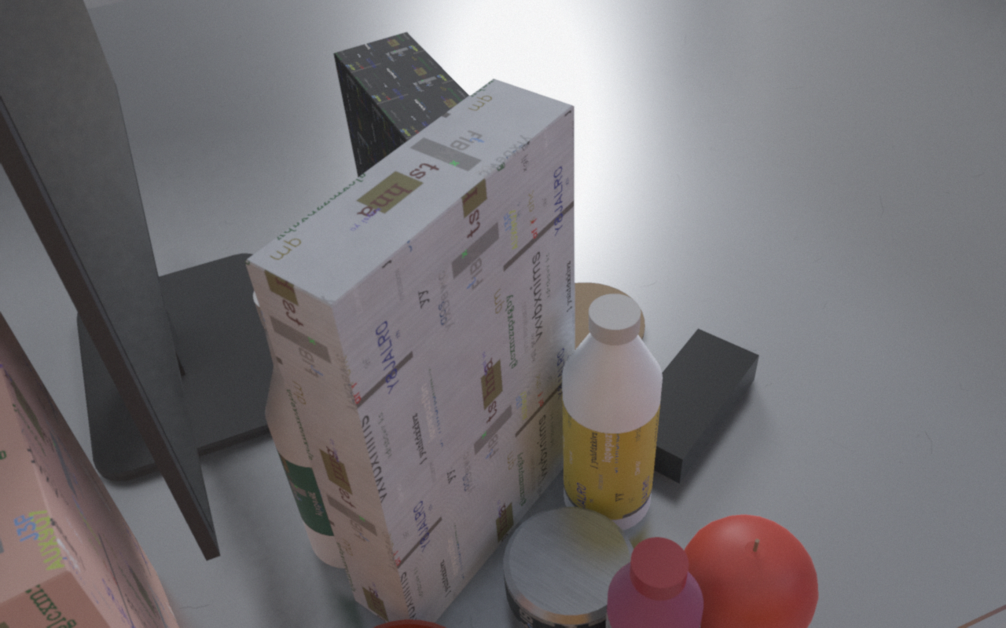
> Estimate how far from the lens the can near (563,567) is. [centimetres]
59.1
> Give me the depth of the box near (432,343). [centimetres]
46.6
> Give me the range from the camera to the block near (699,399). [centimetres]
69.2
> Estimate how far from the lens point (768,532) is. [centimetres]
55.6
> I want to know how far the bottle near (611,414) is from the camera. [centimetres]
56.0
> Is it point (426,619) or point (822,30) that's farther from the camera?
point (822,30)
